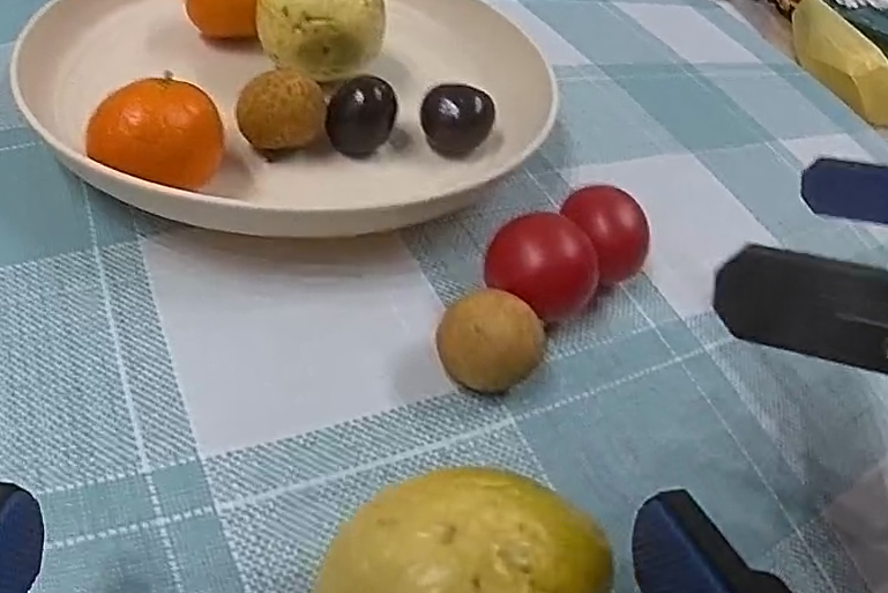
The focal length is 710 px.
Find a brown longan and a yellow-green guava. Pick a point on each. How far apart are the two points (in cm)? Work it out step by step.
Brown longan: at (490, 341), depth: about 16.4 cm
Yellow-green guava: at (322, 14), depth: about 23.0 cm
Offset in the image plane: about 11.3 cm
Depth offset = 23.0 - 16.4 = 6.6 cm
Distance = sqrt(offset in the image plane^2 + depth offset^2) = sqrt(11.3^2 + 6.6^2) = 13.1 cm
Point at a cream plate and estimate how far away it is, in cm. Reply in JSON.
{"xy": [126, 23], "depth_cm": 27.9}
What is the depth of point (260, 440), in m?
0.162
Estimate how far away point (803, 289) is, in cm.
10.8
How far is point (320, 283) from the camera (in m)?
0.200
